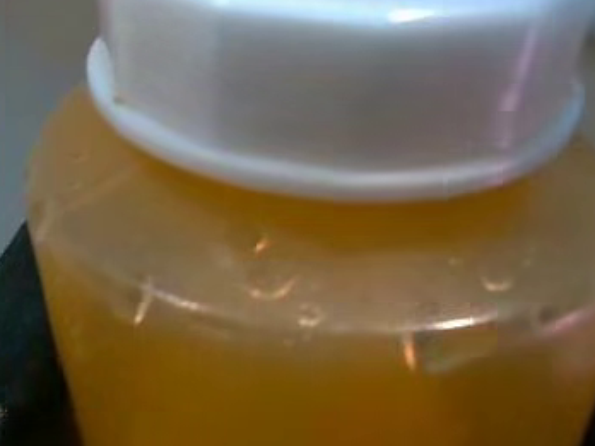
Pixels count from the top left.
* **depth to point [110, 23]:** 5.4cm.
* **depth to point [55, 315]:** 5.5cm.
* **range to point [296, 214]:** 5.2cm.
